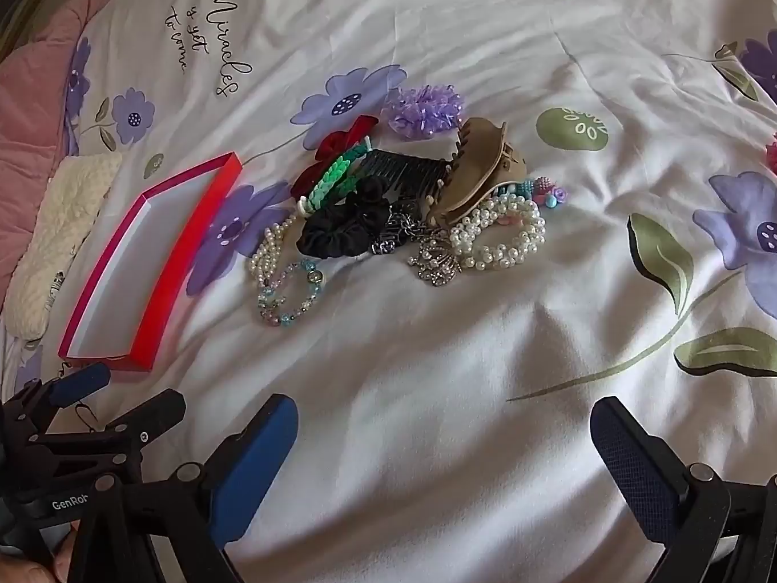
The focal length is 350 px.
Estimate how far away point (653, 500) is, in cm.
6.4
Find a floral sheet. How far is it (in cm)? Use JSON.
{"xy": [445, 500], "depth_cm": 12.9}
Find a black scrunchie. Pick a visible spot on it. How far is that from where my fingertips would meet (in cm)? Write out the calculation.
Where the fingertips would meet: pixel (444, 393), depth ≈ 12.9 cm
Black scrunchie: pixel (343, 230), depth ≈ 24.8 cm
Ahead = object depth − fingertip depth = 24.8 − 12.9 = 11.9 cm
Right of the fingertips ≈ -7.3 cm
Down from the fingertips ≈ -8.5 cm
Total distance = √(ahead² + right² + down²) = √(11.9² + (-7.3)² + (-8.5)²) = 16.3 cm
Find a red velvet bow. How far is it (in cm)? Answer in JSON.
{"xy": [337, 142], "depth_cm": 34.7}
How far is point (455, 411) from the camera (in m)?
0.152
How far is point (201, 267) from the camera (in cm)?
28.8
